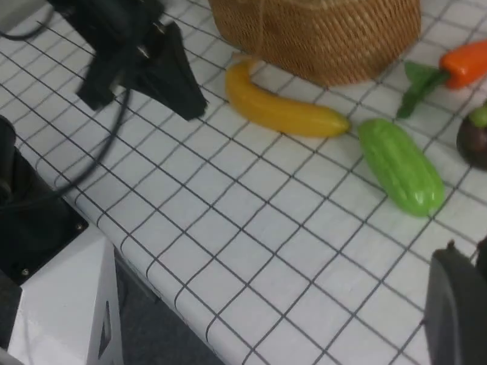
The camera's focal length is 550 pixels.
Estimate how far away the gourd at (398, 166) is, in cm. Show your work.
Physical span ≈ 4.9 cm
Edge pixels: (379, 181), (420, 150)
Span in the image = √((420 - 379)² + (181 - 150)²) = 51 px
Distance = focal length × physical span / span in the image = 550 × 4.9 / 51 = 52.8 cm
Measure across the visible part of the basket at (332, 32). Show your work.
Physical span ≈ 25.8 cm
Edge pixels: (218, 28), (419, 0)
Span in the image = √((419 - 218)² + (28 - 0)²) = 203 px
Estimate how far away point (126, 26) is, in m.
0.41
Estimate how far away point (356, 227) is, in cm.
53.2
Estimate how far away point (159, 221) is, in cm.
59.4
